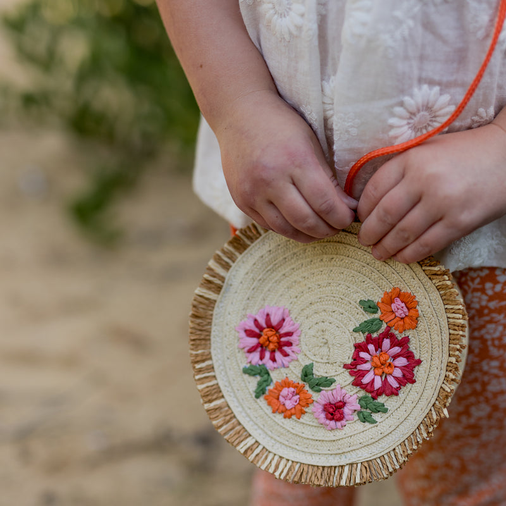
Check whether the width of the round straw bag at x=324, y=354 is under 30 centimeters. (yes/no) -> Yes.
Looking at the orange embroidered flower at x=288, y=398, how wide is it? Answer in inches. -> The width across the orange embroidered flower at x=288, y=398 works out to 1.1 inches.
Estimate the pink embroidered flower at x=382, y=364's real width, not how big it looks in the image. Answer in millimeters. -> The pink embroidered flower at x=382, y=364 has a width of 38 millimeters.
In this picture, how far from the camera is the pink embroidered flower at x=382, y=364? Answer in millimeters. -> The pink embroidered flower at x=382, y=364 appears at a camera distance of 498 millimeters.
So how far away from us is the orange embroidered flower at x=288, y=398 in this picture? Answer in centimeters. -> In camera coordinates, the orange embroidered flower at x=288, y=398 has a depth of 51.4 centimeters.
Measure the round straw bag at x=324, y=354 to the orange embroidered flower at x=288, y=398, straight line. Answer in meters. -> The estimated distance from the orange embroidered flower at x=288, y=398 to the round straw bag at x=324, y=354 is 0.034 meters.
